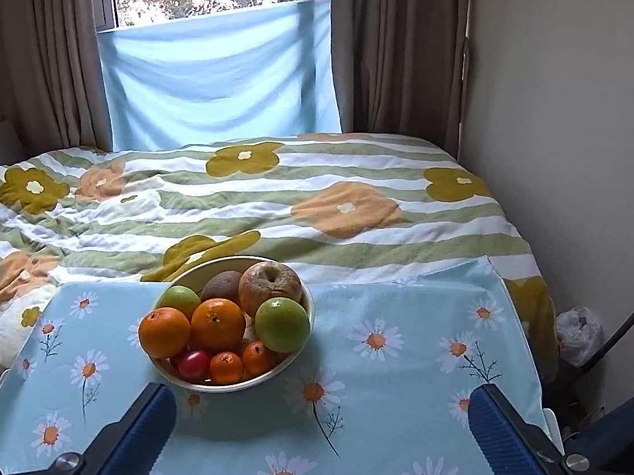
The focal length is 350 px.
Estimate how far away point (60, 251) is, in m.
0.86
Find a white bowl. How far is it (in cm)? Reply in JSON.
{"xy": [197, 276], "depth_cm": 44.3}
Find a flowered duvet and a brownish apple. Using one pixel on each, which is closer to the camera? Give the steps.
Flowered duvet: at (339, 207), depth ≈ 91.5 cm
Brownish apple: at (269, 279), depth ≈ 38.6 cm
Compare the depths: 38.6 < 91.5
Closer: brownish apple
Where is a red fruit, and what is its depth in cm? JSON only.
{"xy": [191, 368], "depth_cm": 32.6}
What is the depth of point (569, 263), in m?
0.79
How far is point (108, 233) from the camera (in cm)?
89.7
